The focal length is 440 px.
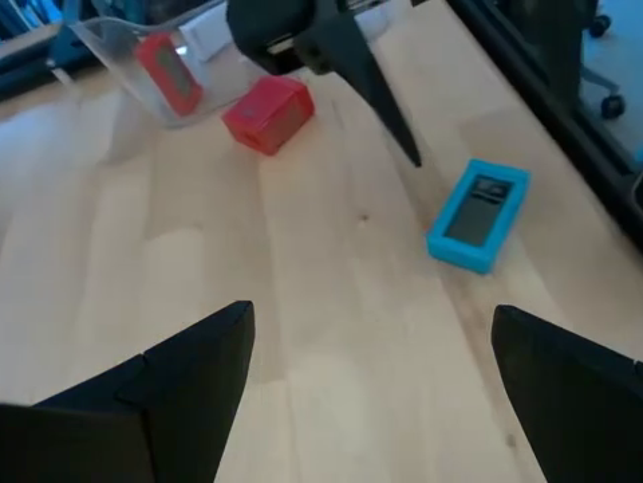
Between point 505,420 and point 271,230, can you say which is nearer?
point 505,420

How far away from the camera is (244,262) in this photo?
0.927 feet

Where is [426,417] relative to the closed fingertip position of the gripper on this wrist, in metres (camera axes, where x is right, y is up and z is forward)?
(0.036, -0.062, 0.090)

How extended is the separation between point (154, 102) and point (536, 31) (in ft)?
0.974

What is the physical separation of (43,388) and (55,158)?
0.804 feet

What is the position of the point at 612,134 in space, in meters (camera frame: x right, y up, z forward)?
(0.172, 0.063, 0.250)

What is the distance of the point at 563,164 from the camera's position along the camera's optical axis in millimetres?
254

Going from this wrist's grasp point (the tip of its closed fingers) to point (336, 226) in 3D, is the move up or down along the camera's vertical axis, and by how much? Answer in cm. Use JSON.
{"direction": "up", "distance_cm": 3.0}

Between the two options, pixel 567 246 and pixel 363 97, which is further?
pixel 567 246

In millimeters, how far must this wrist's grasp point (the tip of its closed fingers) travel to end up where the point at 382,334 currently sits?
123

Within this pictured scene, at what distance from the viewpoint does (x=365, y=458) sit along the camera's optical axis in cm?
19.7

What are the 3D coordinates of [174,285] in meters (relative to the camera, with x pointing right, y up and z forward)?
(-0.097, -0.029, 0.289)

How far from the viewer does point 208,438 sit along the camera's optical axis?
0.080 m

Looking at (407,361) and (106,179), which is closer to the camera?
(407,361)

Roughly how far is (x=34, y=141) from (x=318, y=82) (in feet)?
1.023

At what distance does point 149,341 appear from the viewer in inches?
10.61

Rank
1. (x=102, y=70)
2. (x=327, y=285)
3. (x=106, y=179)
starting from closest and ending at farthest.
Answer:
1. (x=327, y=285)
2. (x=106, y=179)
3. (x=102, y=70)

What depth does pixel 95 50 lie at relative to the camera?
33.6 centimetres

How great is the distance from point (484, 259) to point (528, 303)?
31 mm

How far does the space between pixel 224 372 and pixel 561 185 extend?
0.232 m

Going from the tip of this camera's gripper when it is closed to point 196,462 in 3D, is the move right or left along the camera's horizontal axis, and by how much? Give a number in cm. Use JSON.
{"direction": "left", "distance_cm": 3.4}

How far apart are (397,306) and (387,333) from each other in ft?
0.052

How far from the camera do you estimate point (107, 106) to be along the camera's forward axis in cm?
45.2

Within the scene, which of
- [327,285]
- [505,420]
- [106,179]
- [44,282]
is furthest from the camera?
[106,179]

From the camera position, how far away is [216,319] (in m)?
0.093

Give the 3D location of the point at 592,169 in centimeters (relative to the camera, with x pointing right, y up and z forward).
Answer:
(15.6, 4.1, 24.4)

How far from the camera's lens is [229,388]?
90 millimetres
